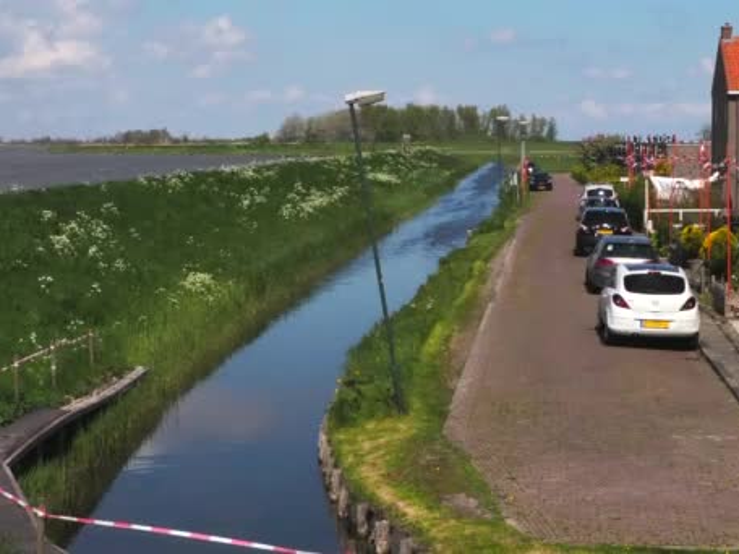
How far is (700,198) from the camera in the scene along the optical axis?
46.5 metres

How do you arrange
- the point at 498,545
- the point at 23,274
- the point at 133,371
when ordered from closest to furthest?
the point at 498,545, the point at 133,371, the point at 23,274

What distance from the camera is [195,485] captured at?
1802 cm

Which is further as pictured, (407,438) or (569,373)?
(569,373)

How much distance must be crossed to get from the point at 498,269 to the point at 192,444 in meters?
18.5

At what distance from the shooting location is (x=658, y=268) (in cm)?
2452

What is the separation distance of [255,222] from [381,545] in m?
39.0

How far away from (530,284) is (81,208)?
14432 millimetres

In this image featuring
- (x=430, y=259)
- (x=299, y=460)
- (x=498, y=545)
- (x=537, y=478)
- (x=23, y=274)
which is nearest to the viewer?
(x=498, y=545)

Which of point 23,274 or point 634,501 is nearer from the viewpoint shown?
point 634,501

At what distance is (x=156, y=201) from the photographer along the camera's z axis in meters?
47.2

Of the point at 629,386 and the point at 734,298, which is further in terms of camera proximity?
the point at 734,298

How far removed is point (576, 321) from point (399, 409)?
10044 millimetres

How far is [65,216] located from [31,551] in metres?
25.2

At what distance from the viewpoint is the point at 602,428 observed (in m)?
17.1

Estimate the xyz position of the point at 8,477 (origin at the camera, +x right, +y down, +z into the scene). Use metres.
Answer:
(-4.41, 2.45, 15.32)

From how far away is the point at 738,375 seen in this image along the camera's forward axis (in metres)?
20.8

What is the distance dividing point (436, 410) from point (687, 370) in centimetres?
581

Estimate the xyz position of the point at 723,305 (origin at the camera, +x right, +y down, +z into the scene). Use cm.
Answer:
(783, 63, 2782)

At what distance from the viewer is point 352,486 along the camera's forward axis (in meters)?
14.9

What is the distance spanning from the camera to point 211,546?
49.8 ft

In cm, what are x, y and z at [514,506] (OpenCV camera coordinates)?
(156, 246, 1350)

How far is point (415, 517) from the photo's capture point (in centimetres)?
1325
